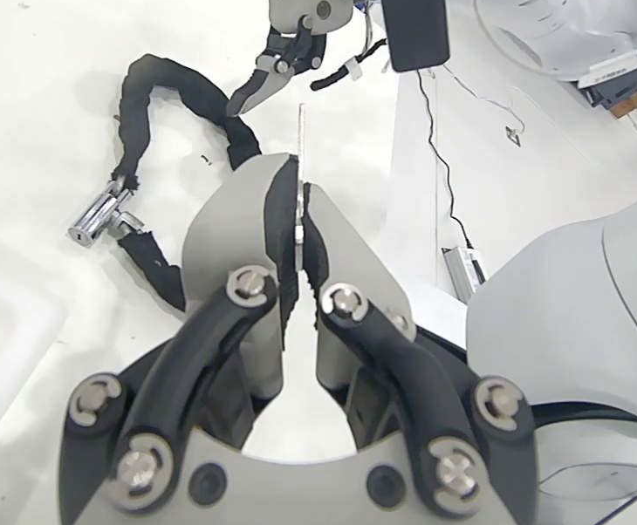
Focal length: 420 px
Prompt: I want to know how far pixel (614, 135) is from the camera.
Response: roughly 419.8 cm

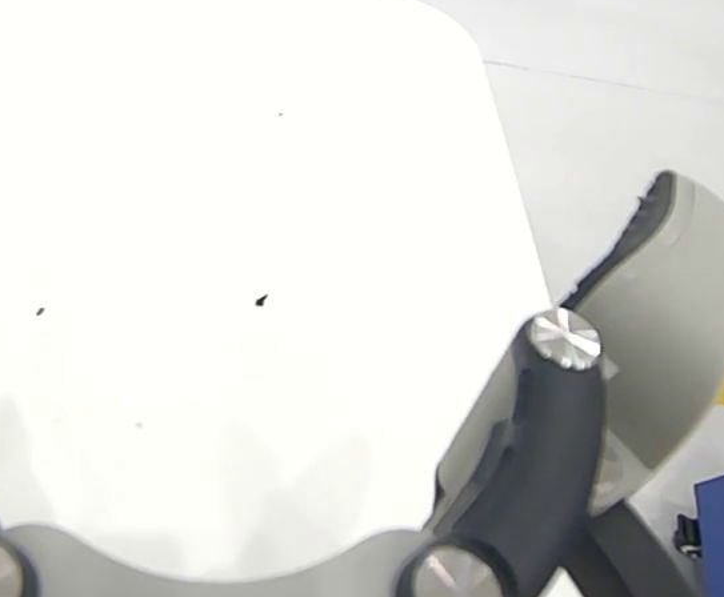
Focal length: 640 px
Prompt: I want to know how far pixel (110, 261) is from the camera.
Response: roughly 26.7 cm

